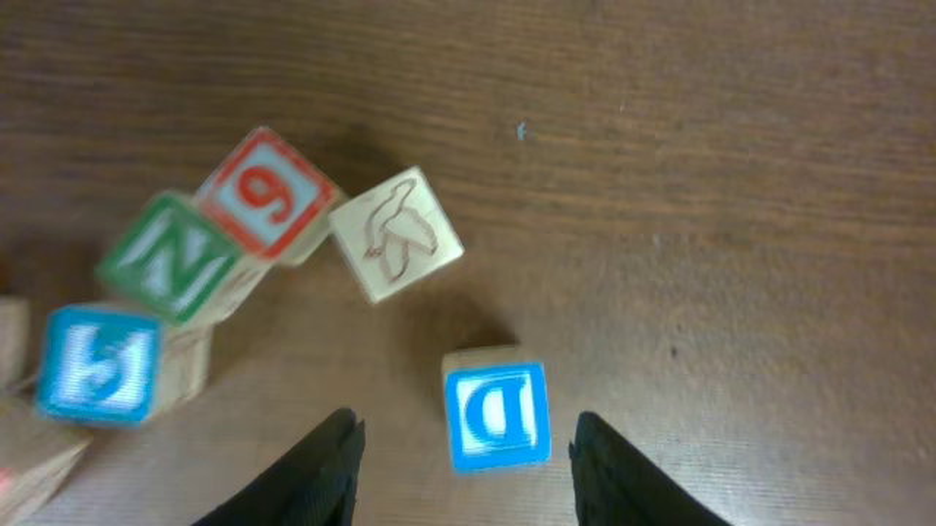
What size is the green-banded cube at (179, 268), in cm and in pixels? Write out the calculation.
Actual size ~ 3.2 cm
Edge pixels: (131, 228), (217, 300)
Size in pixels = sqrt((217 - 131)**2 + (300 - 228)**2) = 112 px
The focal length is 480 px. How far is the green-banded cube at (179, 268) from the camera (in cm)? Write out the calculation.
Depth = focal length * actual size / size in pixels = 480 * 3.2 / 112 = 13.7 cm
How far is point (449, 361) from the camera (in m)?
0.17
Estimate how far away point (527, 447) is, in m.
0.14
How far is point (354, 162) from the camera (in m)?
0.17
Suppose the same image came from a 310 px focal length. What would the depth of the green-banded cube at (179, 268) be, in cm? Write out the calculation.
Depth = focal length * actual size / size in pixels = 310 * 3.2 / 112 = 8.9 cm
